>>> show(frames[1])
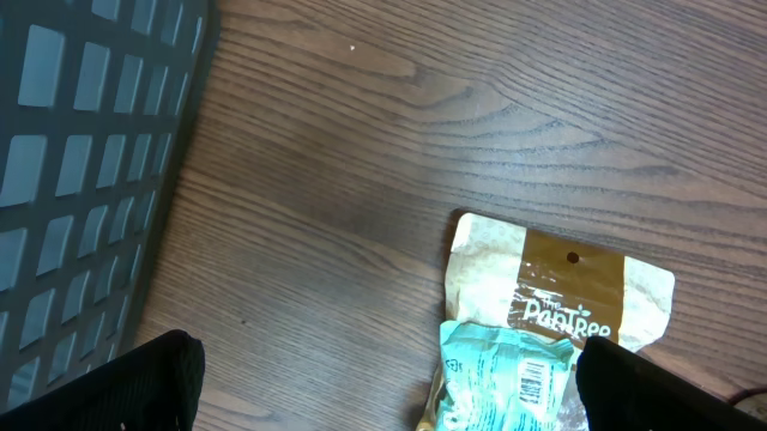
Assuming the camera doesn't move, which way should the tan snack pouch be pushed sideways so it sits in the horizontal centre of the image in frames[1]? Left.
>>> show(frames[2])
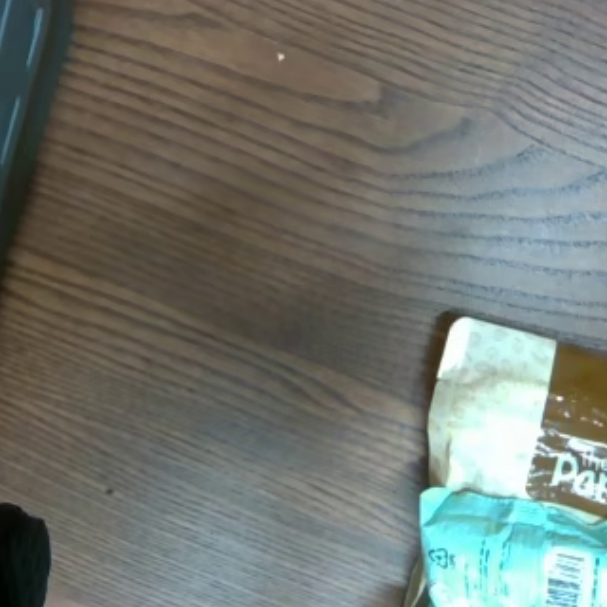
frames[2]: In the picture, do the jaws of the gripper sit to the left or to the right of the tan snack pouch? Left.
